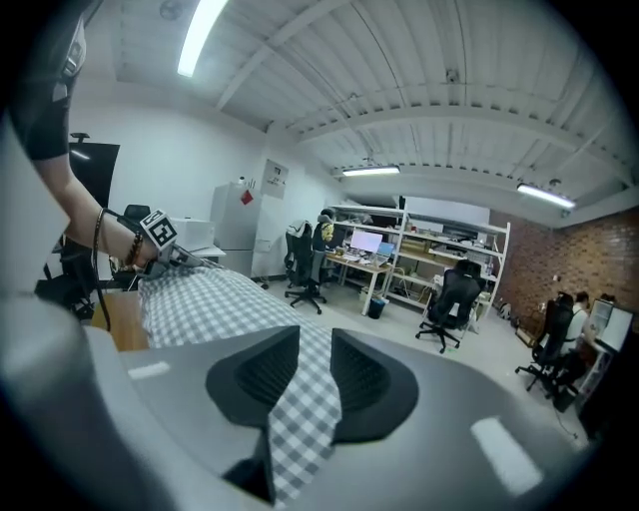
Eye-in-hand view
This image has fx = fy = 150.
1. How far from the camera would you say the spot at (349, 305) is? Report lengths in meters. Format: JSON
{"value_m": 2.25}
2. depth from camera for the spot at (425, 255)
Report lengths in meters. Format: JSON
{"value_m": 2.14}
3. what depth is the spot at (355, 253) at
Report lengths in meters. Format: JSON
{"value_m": 2.53}
